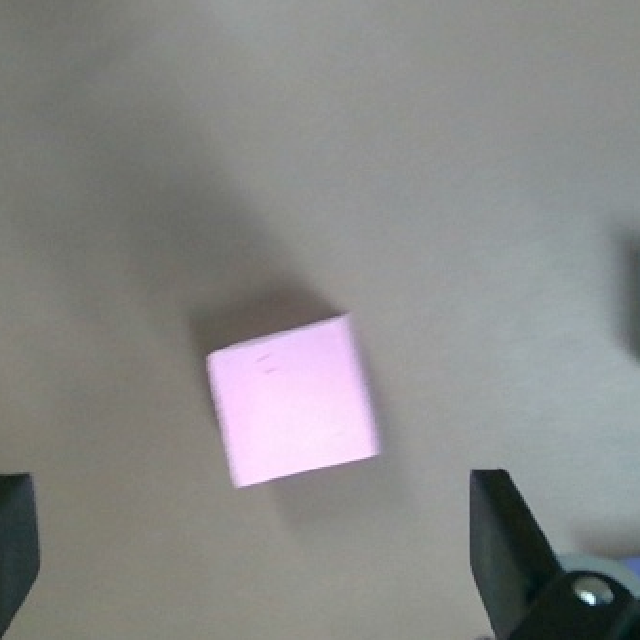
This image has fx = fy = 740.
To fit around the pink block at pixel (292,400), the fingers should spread 2.6 in.
